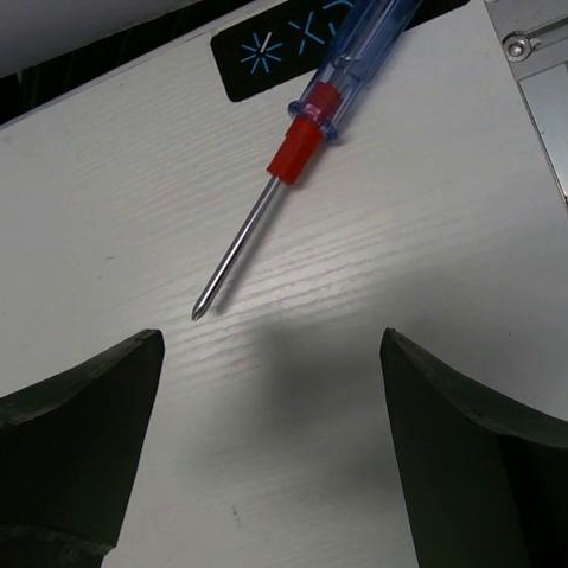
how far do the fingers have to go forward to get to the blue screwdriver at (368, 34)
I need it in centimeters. Approx. 11.3 centimeters
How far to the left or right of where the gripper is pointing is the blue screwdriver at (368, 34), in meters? 0.036 meters to the right
